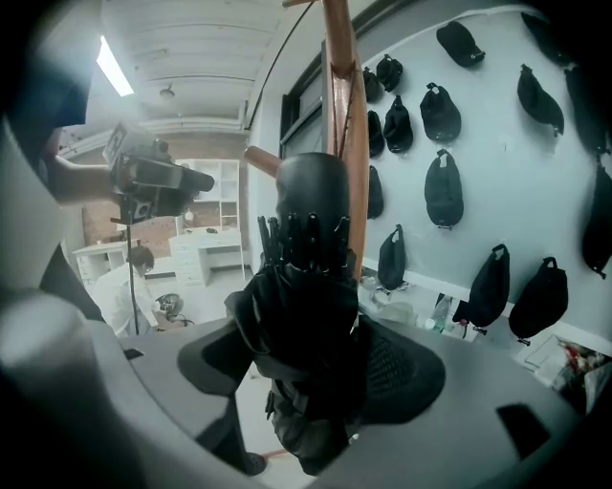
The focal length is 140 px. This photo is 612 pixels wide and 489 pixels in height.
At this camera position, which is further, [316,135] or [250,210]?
[250,210]

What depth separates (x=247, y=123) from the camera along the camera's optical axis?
2020mm

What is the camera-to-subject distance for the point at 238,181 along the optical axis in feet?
7.08

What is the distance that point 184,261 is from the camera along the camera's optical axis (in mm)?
1612

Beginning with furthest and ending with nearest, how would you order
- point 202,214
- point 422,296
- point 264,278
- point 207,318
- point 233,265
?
1. point 233,265
2. point 202,214
3. point 207,318
4. point 422,296
5. point 264,278

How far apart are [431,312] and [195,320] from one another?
1.95m

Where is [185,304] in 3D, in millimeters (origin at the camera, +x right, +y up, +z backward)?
(-1459, -739, -1370)

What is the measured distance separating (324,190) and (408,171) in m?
0.65

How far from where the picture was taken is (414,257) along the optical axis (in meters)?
0.52

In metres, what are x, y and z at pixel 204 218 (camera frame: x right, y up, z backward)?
(-1.632, 0.398, -2.003)

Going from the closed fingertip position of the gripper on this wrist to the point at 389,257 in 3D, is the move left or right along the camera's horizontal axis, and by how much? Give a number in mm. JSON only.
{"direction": "right", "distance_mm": 363}

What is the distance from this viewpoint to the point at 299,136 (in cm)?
121.0

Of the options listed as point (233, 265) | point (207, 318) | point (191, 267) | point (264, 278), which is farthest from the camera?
point (233, 265)

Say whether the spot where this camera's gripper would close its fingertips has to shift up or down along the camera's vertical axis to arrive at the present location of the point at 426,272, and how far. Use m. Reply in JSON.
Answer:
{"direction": "down", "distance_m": 0.065}

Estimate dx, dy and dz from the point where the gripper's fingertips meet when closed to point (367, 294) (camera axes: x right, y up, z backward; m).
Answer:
(0.454, -0.325, -0.875)

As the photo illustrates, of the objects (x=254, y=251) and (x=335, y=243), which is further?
(x=254, y=251)

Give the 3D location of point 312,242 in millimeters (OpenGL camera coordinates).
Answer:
(3, 1, -84)

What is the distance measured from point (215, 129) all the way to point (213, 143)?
255 mm

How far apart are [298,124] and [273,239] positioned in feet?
4.86

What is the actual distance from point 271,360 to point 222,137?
3152mm

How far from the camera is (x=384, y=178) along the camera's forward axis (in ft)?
1.99

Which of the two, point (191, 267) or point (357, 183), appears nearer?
point (357, 183)

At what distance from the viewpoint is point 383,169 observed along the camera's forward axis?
60.4cm

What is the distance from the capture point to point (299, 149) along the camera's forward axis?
1.23m

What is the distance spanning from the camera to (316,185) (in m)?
0.08

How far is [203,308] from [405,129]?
86.67 inches

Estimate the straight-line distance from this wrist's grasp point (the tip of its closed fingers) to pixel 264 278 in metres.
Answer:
0.04
